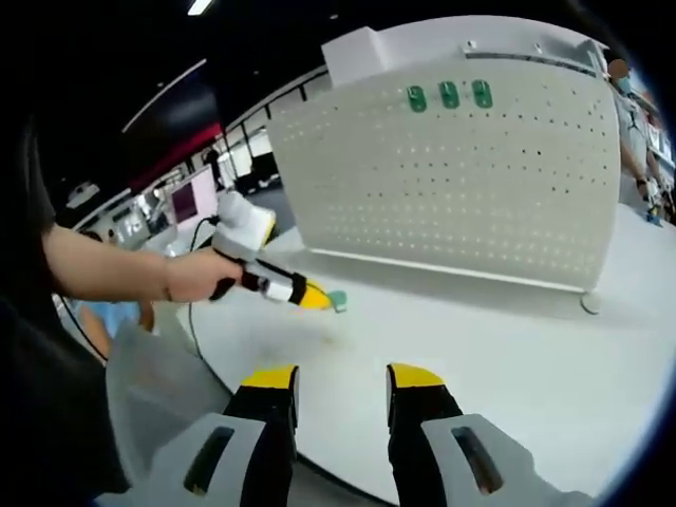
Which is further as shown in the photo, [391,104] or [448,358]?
[391,104]

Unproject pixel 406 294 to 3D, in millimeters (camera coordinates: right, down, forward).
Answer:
(113, 58, 381)

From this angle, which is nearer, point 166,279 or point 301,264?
point 166,279

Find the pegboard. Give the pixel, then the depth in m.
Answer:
(454, 180), 0.306 m

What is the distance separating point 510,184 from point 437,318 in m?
0.238

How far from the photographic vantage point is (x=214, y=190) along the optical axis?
0.753 metres

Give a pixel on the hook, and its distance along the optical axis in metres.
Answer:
[338,301], 0.321 metres

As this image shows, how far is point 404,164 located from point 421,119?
0.279 ft

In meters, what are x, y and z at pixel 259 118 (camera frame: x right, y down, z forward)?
(-1.851, -3.200, 4.034)

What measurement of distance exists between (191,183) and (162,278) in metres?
0.811

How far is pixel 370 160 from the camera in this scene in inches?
14.65

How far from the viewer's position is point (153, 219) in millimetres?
3280

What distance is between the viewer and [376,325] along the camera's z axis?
33.5 centimetres

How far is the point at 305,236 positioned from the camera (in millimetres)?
602

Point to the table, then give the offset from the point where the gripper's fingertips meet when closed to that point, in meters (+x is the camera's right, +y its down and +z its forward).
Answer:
[508,349], offset (0.213, 0.063, 0.095)

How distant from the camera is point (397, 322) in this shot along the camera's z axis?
12.99 inches

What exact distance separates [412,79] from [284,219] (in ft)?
7.718

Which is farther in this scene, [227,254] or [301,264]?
[301,264]

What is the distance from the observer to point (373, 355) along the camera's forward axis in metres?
0.289

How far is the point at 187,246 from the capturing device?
0.676m
